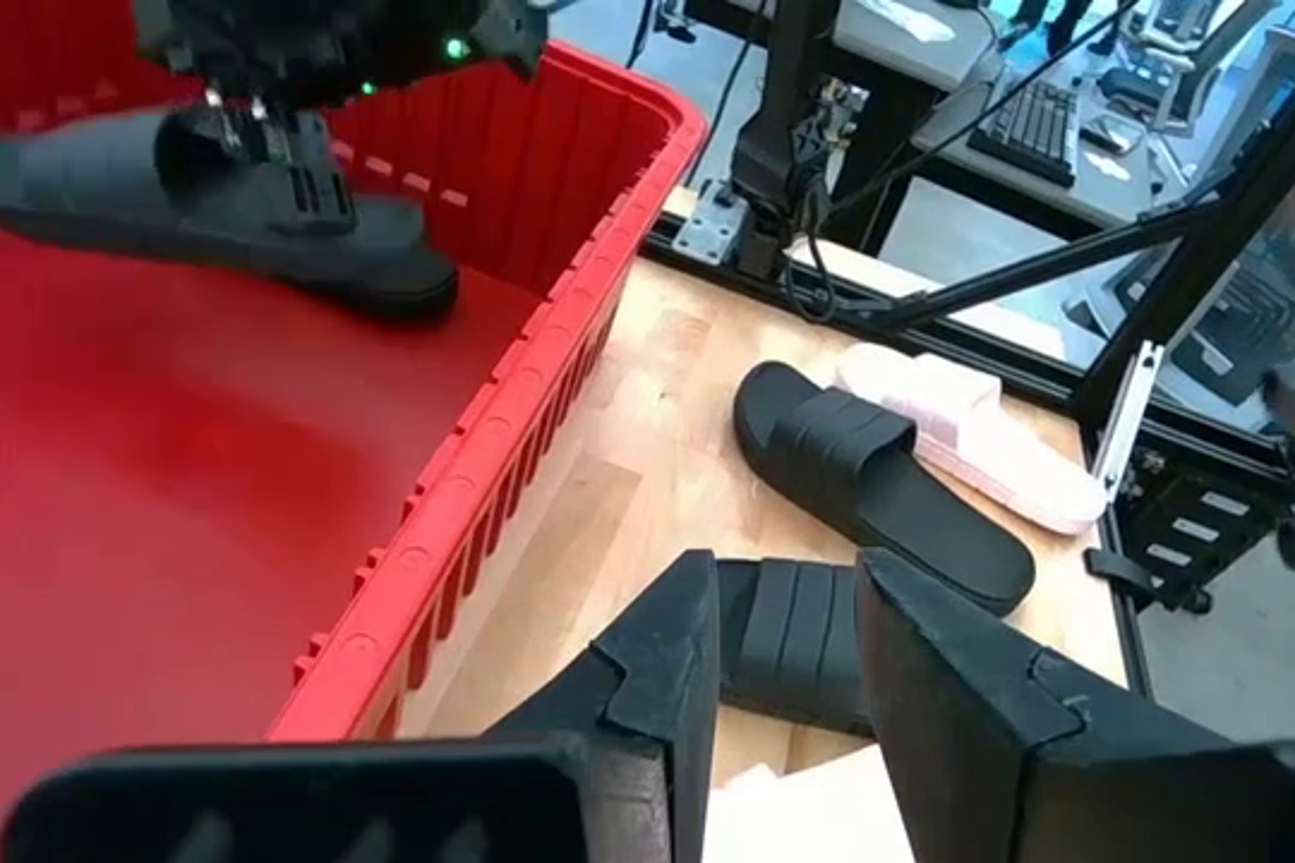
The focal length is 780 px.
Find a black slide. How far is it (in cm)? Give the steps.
Location: (823, 442)
Edge pixels: (738, 387), (1031, 579)
Span in the image = √((1031 - 738)² + (579 - 387)²) = 350 px
Physical span ≈ 25.8 cm
Distance = focal length · physical span / span in the image = 780 · 25.8 / 350 = 57.5 cm
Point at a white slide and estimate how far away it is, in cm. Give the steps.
Location: (941, 394)
Edge pixels: (846, 353), (1103, 502)
Span in the image = √((1103 - 846)² + (502 - 353)²) = 297 px
Physical span ≈ 24.9 cm
Distance = focal length · physical span / span in the image = 780 · 24.9 / 297 = 65.4 cm
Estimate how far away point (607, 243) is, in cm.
39.1
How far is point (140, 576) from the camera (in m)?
0.397
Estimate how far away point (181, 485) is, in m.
0.439
